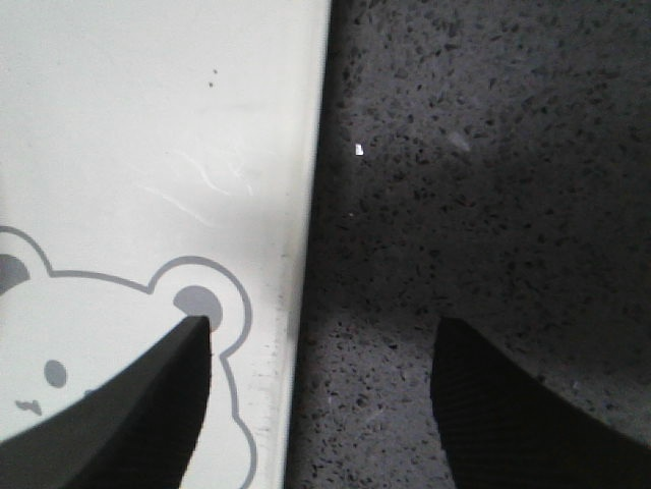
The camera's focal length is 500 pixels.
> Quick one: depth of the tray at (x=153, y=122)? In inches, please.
The camera is 6.2 inches from the tray at (x=153, y=122).
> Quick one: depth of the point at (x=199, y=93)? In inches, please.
The camera is 6.0 inches from the point at (x=199, y=93).
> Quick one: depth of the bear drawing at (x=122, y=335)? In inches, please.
The camera is 6.9 inches from the bear drawing at (x=122, y=335).
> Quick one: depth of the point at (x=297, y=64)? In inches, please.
The camera is 5.7 inches from the point at (x=297, y=64).
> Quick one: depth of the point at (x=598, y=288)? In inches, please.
The camera is 5.4 inches from the point at (x=598, y=288).
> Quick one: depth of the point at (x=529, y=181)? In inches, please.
The camera is 5.3 inches from the point at (x=529, y=181).
